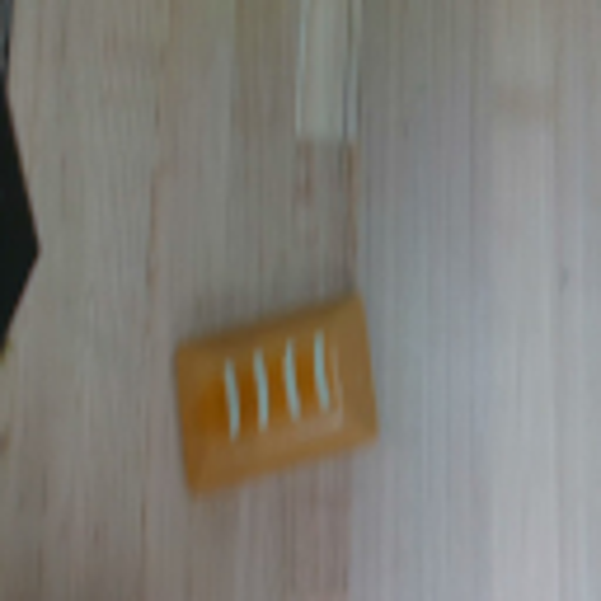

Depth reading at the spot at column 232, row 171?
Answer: Roughly 29.5 cm.
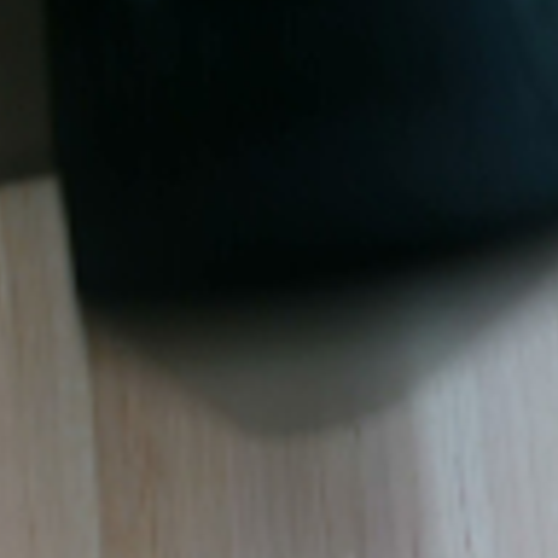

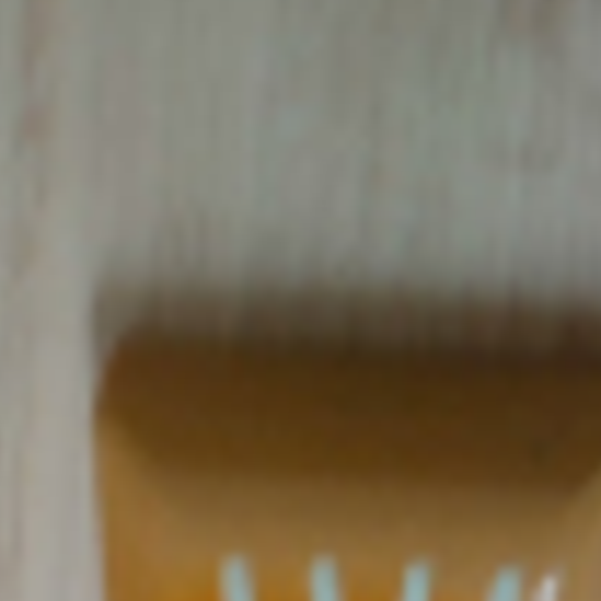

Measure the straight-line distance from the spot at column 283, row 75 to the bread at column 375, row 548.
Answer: Roughly 5.7 cm.
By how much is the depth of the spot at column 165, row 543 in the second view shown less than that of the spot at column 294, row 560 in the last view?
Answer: 4.9 cm.
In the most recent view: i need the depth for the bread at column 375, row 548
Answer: Roughly 22.5 cm.
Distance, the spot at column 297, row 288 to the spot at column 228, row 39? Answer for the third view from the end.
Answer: Roughly 10.4 cm.
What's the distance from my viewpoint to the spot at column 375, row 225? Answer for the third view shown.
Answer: Roughly 22.9 cm.
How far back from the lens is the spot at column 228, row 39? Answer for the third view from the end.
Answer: Roughly 30.3 cm.
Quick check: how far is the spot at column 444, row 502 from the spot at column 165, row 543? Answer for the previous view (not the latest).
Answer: Roughly 6.9 cm.
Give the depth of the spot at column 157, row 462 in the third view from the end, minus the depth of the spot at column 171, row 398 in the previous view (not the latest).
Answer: 10.1 cm.
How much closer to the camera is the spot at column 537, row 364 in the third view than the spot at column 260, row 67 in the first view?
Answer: 7.1 cm.
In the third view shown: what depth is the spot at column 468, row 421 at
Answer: Roughly 22.6 cm.
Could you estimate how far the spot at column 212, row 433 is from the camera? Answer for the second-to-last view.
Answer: Roughly 18.1 cm.
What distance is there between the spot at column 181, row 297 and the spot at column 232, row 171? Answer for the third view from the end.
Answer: Roughly 5.5 cm.
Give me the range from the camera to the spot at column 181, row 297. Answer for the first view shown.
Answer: Roughly 29.1 cm.
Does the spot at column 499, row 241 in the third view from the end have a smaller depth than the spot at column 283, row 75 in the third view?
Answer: No.
